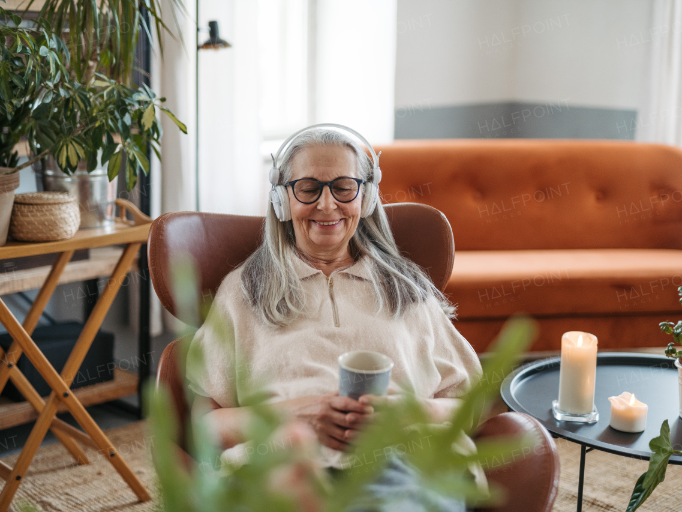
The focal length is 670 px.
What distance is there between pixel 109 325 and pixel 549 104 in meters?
3.07

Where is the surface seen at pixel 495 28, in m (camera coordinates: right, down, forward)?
(1.01, -1.49, 4.41)

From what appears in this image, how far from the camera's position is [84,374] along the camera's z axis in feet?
7.58

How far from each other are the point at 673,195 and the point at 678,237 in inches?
7.3

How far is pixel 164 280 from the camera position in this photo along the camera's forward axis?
1.44 m

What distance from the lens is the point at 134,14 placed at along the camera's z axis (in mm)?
1832

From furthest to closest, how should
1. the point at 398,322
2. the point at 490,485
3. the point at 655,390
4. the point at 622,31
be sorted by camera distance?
the point at 622,31 → the point at 655,390 → the point at 398,322 → the point at 490,485

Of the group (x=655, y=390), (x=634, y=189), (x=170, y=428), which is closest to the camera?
(x=170, y=428)

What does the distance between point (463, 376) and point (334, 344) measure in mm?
275

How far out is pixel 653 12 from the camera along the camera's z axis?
3673 mm

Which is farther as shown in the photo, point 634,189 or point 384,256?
point 634,189

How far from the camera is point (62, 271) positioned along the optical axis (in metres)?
1.89

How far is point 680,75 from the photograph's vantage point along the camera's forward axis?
138 inches

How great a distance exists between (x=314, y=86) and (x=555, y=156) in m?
1.26

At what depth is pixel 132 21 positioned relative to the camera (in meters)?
1.84

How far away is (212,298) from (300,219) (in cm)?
27

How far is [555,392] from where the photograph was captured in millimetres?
1620

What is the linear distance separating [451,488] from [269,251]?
1.22m

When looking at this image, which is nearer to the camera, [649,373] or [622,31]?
[649,373]

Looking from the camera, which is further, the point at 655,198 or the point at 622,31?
the point at 622,31

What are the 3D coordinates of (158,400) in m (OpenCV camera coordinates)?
(-0.07, 0.06, 0.27)

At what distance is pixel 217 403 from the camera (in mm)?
1294

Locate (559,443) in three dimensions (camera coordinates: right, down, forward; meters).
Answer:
(0.76, 0.65, 2.32)
